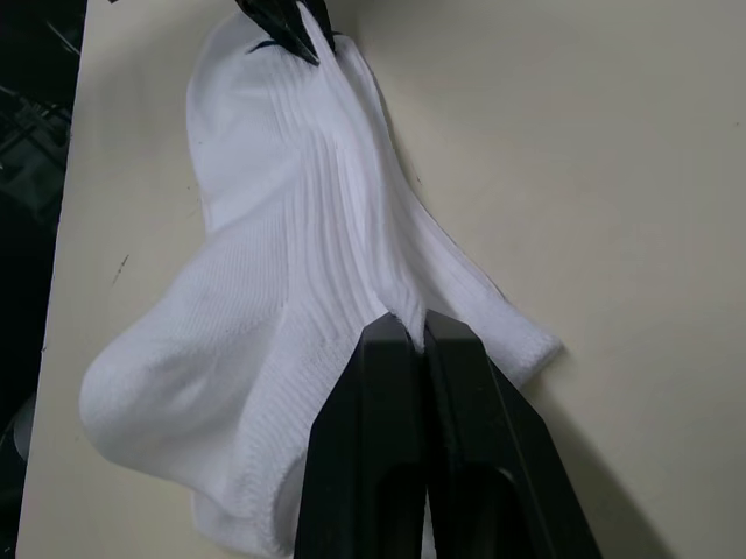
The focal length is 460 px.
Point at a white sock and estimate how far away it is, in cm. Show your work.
Position in the image: (205, 396)
Opposite edges: (82, 415), (403, 179)
Apparent size = sqrt((403 - 82)^2 + (415 - 179)^2) = 398 px
Actual size ≈ 10.2 cm
Distance = focal length * actual size / apparent size = 460 * 10.2 / 398 = 11.8 cm
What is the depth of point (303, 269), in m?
0.121
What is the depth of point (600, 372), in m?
0.096
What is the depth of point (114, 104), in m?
0.272
